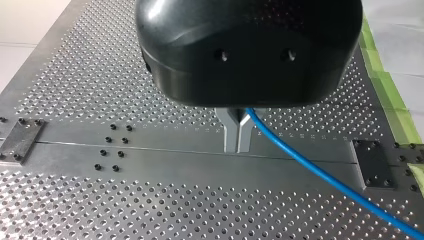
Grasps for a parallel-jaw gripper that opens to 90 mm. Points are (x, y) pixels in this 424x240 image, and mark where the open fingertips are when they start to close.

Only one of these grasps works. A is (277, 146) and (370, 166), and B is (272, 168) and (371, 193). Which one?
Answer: B

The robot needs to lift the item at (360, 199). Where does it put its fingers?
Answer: [[277, 171], [380, 210]]

